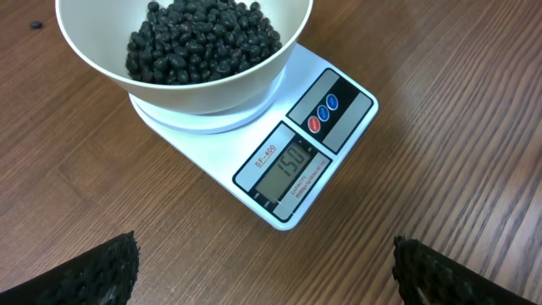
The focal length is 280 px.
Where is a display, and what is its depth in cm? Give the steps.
Position in the image: (281, 174)
Opposite edges: (264, 196), (301, 149)
Size in the image = sqrt((301 - 264)**2 + (196 - 149)**2) = 60 px
Real size ~ 5.0 cm
Distance from the camera = focal length * real size / size in the image = 280 * 5.0 / 60 = 23.3 cm
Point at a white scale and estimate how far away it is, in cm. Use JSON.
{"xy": [272, 145], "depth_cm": 23.0}
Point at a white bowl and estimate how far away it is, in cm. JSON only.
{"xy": [98, 22], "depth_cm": 20.5}
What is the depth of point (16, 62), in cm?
27.8
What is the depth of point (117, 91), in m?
0.269
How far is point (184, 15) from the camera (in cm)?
23.1
